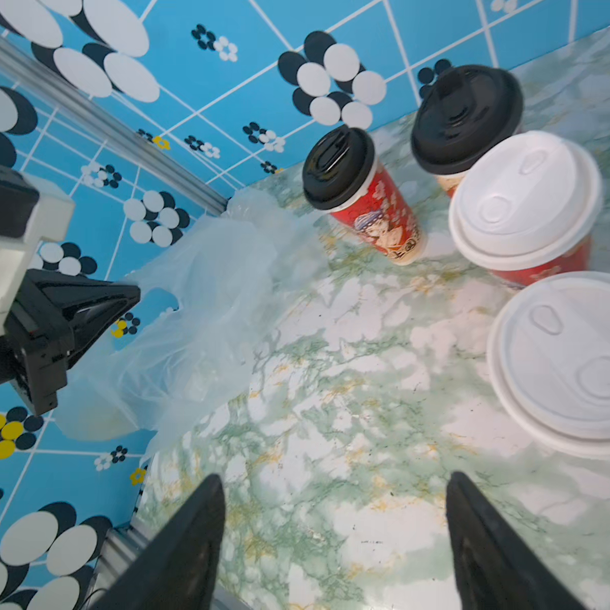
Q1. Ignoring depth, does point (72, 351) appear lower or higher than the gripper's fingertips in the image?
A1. higher

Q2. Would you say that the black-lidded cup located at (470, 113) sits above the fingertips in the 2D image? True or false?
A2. true

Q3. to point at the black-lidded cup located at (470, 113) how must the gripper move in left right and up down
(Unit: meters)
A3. right by 0.107; up by 0.090

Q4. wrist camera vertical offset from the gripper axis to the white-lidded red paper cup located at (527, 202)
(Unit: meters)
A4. up by 0.044

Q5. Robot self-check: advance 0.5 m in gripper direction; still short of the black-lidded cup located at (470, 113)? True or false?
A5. false

